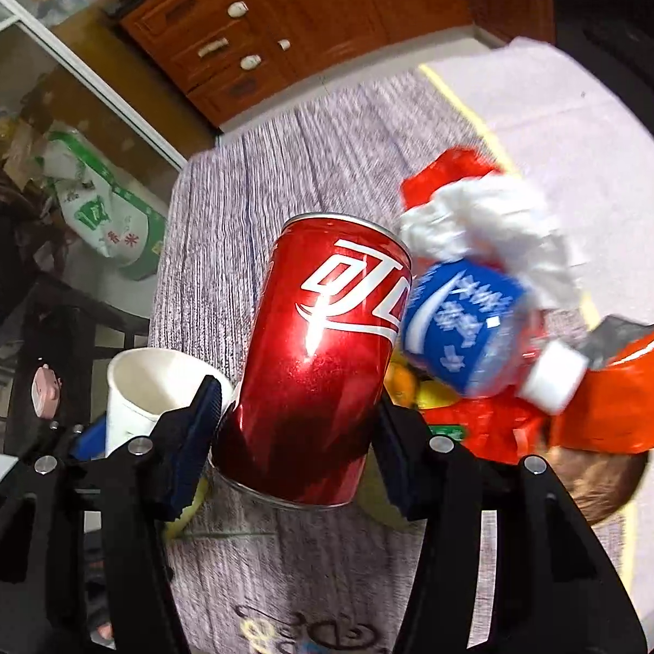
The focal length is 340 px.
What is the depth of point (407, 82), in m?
0.32
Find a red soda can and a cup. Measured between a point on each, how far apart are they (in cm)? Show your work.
Red soda can: pixel (324, 340), depth ≈ 9.6 cm
Cup: pixel (139, 383), depth ≈ 16.9 cm
Difference across the image ≈ 10.1 cm
Depth difference = 16.9 - 9.6 = 7.3 cm
Distance = √(difference across the image² + depth difference²) = √(10.1² + 7.3²) = 12.5 cm
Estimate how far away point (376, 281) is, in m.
0.10
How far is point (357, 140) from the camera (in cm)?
31.2
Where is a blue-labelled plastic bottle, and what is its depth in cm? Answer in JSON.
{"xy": [459, 329], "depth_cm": 13.2}
